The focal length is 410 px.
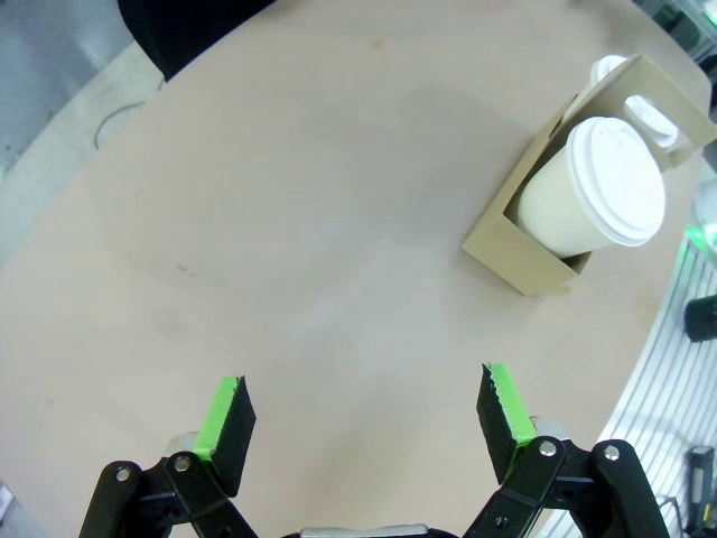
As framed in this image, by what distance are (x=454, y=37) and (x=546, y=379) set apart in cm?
42.6

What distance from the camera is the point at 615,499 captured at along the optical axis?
70 mm

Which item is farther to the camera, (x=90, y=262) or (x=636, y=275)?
(x=636, y=275)

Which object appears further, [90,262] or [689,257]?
[689,257]

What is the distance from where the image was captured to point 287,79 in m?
0.416

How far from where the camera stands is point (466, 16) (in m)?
0.472

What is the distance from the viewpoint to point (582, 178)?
0.706ft

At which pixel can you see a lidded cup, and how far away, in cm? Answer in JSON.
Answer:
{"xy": [588, 196], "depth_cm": 21.3}

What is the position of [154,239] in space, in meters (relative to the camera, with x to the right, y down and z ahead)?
(-0.198, -0.035, 0.359)

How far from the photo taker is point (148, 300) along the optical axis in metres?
0.345

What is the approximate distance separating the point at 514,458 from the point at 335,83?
422 millimetres

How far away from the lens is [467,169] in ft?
1.334

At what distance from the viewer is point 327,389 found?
34.2cm

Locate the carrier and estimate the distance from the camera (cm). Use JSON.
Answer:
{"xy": [527, 248], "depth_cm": 30.0}

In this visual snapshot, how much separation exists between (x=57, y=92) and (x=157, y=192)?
70.95 inches

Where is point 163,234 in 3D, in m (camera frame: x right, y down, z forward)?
(-0.189, -0.039, 0.361)

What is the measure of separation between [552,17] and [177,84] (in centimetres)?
55.6

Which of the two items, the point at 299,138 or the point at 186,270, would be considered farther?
the point at 299,138

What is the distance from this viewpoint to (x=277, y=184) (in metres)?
0.384
